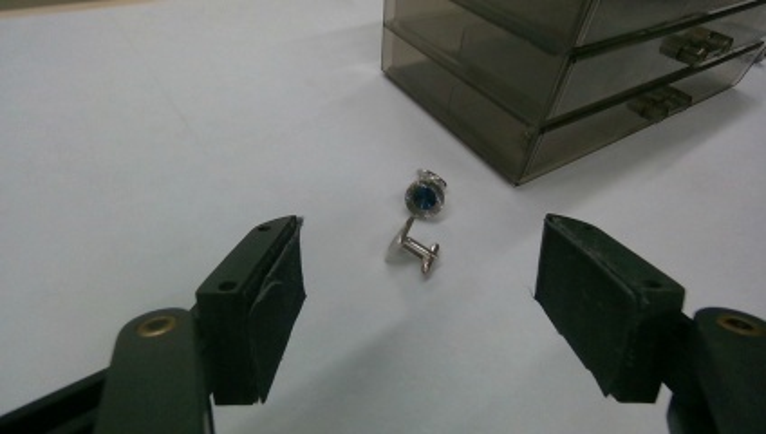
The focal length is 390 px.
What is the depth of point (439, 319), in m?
0.153
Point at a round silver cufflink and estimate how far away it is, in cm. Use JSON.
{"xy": [423, 196], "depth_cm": 18.1}
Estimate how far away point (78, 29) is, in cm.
27.8
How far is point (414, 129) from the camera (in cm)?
23.0
